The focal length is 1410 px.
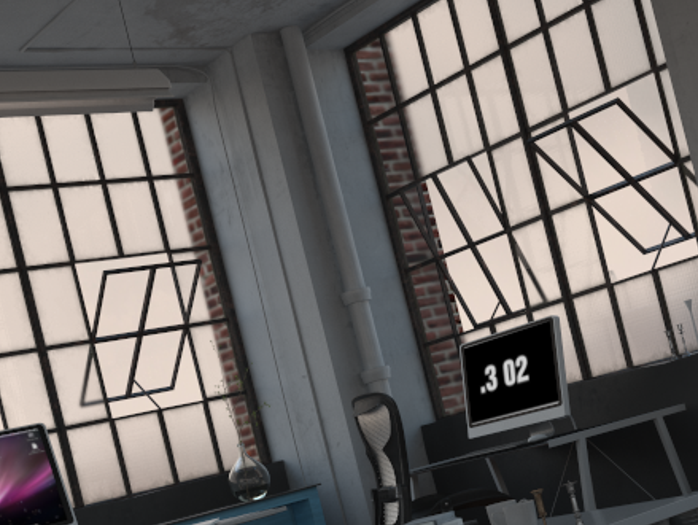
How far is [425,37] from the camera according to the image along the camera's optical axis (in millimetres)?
7978

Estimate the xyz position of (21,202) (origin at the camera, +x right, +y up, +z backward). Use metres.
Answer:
(-1.80, 0.32, -8.00)

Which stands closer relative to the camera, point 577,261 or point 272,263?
point 577,261

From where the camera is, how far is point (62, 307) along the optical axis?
7.97 meters

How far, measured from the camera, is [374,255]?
8257 millimetres

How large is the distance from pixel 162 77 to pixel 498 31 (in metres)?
1.96

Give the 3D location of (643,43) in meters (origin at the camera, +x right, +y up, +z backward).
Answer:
(1.41, 1.04, -6.77)

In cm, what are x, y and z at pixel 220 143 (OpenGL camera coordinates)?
(-75, 69, -850)

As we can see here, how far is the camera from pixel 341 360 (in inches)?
312

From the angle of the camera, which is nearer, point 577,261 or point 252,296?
point 577,261

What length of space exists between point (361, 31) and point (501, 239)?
1.51m

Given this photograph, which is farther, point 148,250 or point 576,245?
point 148,250

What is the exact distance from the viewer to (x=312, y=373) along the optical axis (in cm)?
803

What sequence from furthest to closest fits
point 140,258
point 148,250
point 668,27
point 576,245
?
1. point 140,258
2. point 148,250
3. point 576,245
4. point 668,27

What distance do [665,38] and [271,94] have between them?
260cm

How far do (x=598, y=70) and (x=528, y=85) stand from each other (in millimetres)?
489

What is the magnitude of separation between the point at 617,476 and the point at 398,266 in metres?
2.03

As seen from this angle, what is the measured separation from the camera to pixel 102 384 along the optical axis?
26.2 ft

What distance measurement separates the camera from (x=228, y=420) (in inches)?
330

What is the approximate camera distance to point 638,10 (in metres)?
6.75

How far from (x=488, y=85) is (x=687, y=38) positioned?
1.63 m

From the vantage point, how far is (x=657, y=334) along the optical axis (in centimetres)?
687

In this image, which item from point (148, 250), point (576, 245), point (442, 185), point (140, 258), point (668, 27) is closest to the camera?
point (668, 27)
